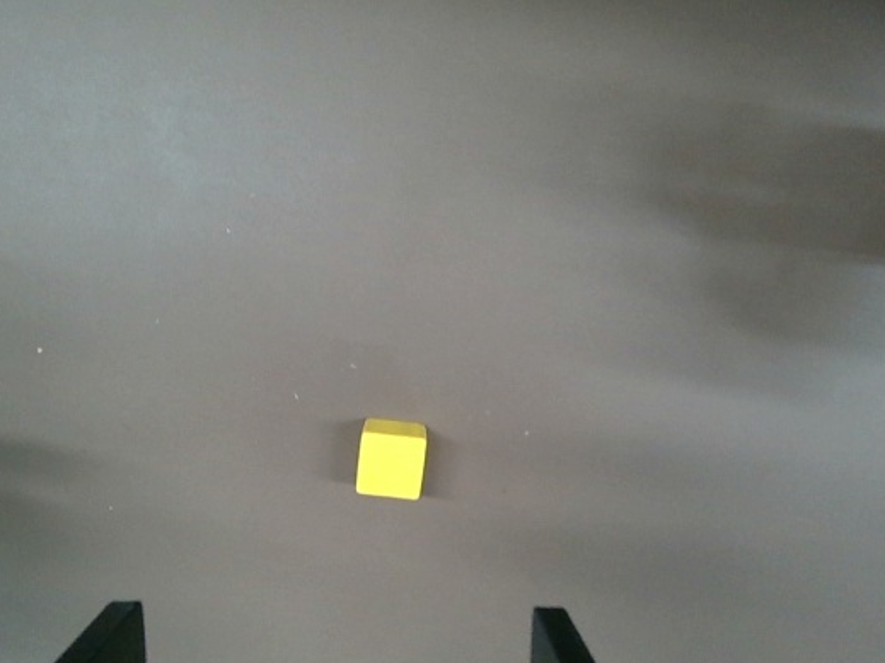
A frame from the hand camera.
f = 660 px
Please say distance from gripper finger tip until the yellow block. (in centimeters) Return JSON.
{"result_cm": 34.0}

